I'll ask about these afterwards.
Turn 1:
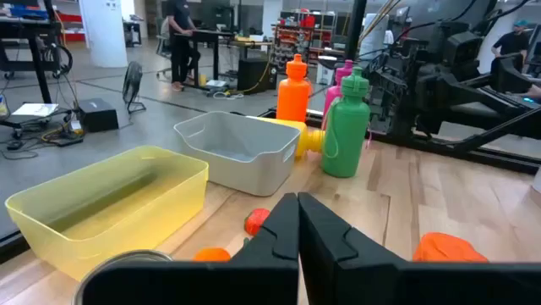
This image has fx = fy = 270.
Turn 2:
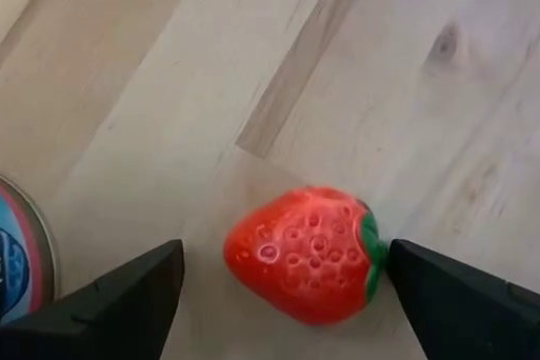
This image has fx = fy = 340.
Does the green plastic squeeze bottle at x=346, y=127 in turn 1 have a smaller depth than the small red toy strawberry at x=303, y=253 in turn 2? no
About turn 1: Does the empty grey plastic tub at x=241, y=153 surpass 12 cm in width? yes
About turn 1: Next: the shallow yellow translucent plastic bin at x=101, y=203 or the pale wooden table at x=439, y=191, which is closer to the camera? the shallow yellow translucent plastic bin
